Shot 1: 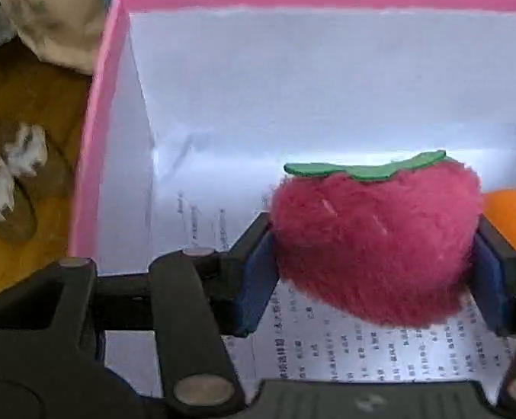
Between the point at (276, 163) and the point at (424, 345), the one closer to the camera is the point at (424, 345).
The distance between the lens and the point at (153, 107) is 0.24 metres.
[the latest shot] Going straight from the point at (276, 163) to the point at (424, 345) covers 0.11 metres.
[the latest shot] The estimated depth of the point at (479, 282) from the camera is 0.12 metres.
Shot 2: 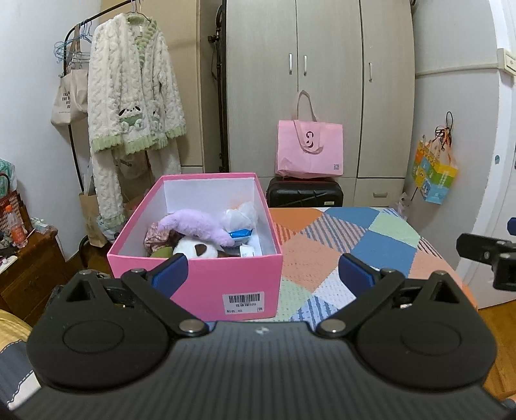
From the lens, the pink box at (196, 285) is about 0.25 metres away.
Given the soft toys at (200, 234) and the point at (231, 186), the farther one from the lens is the point at (231, 186).
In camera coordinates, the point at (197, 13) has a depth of 0.98 metres.
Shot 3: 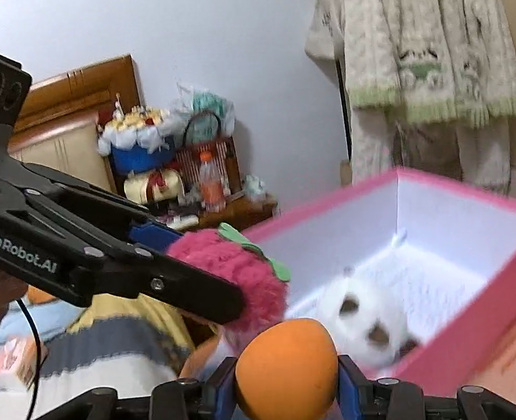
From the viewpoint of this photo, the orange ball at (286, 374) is 0.11 metres away.
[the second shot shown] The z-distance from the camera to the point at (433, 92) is 0.91 metres.
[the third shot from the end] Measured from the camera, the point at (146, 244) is 0.23 metres away.
